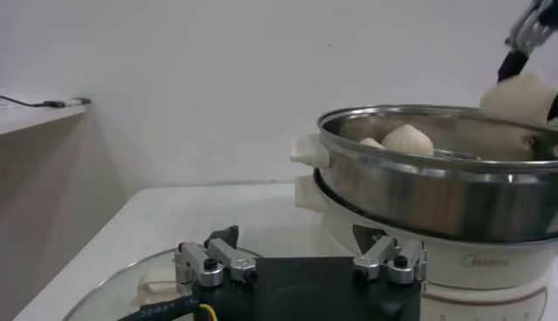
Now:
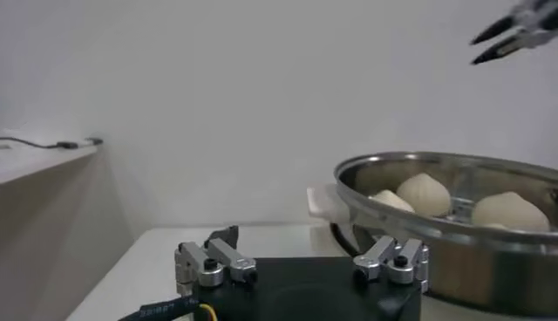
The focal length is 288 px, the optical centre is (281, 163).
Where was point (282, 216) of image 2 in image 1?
[272, 175]
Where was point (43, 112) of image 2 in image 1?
[25, 71]
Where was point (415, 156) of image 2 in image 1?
[399, 109]
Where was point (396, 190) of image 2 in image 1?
[381, 141]
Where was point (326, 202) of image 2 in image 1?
[308, 148]
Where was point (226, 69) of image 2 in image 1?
[212, 23]
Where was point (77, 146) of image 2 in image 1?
[64, 105]
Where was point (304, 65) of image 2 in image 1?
[293, 19]
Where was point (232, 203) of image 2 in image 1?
[223, 162]
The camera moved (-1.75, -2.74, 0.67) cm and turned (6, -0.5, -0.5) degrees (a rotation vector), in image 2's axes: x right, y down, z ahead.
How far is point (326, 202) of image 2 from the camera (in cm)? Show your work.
In image 1: (308, 148)
Lens distortion: small
Without the rotation = (308, 148) rotated by (-6, 0.5, 0.5) degrees = (311, 178)
Parallax in y = 178 − 202 = -24 px
Pixels from centre = 178 − 163 = 15 px
Depth = (focal length × move down − pixels from centre × move ahead) / parallax = (288 × (-2.74) − 15 × 0.67) / (-24) = (-789.12 − 10.05) / (-24) = -799.17 / (-24) = 33.3 cm
